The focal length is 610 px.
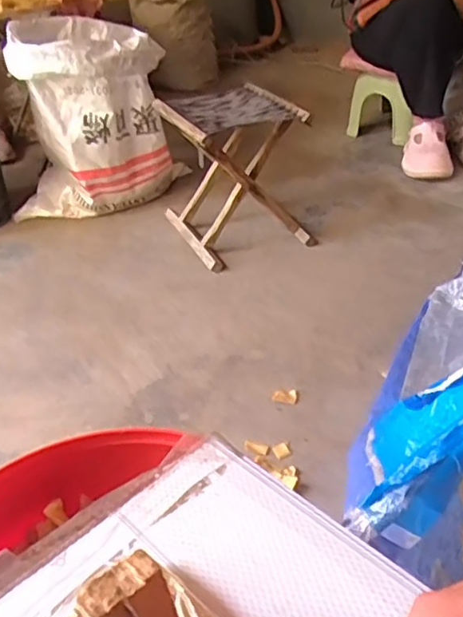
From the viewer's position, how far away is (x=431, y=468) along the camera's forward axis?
1.691ft

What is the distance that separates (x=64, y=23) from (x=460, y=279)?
1.126 m

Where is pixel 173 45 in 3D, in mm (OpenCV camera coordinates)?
(-225, -1021, 2372)

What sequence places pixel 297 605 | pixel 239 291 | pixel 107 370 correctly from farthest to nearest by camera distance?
pixel 239 291 > pixel 107 370 > pixel 297 605

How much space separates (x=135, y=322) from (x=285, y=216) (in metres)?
0.439

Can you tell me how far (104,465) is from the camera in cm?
49.8

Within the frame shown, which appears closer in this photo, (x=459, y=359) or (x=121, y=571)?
(x=121, y=571)

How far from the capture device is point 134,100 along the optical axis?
1484 millimetres

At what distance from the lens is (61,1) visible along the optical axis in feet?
4.903

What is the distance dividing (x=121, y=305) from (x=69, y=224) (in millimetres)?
402

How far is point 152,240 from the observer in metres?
1.455

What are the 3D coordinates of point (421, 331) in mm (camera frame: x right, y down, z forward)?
(334, 41, 1082)

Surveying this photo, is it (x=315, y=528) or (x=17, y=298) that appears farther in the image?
(x=17, y=298)

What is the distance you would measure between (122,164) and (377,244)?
25.79 inches

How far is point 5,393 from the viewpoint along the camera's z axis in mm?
1058

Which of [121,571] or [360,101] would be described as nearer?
[121,571]

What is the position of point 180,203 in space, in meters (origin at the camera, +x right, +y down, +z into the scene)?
(-0.140, -0.283, 1.656)

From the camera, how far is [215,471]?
441 mm

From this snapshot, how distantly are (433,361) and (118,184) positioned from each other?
35.58 inches

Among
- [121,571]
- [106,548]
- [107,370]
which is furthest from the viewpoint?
[107,370]

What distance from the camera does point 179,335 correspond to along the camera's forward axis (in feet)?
3.795

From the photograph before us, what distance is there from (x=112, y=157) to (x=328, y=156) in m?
0.624

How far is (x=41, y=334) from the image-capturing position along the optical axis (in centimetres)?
117.4
